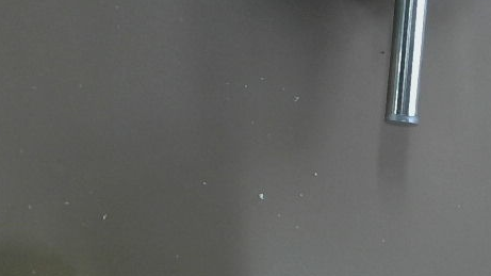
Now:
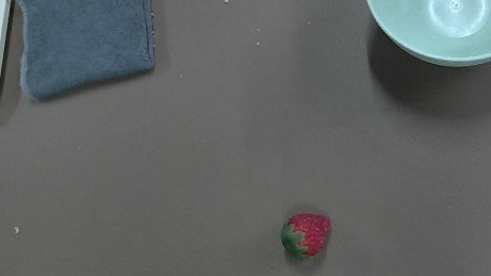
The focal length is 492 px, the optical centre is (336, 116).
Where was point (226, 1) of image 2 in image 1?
out of view
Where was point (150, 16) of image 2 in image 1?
out of view
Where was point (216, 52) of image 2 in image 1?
out of view
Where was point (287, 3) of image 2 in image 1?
out of view
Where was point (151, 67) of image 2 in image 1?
out of view
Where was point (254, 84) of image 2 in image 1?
out of view
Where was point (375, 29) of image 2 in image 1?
out of view
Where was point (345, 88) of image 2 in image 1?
out of view
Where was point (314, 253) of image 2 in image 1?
out of view
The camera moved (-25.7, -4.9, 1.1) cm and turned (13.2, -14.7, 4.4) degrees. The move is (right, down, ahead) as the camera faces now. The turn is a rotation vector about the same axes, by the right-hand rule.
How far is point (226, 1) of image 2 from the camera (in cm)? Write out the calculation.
In image 1: out of view, so can't triangulate
Depth by eye ~ 43.2 cm
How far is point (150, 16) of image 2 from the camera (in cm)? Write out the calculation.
In image 1: out of view, so can't triangulate
Depth by eye ~ 43.8 cm
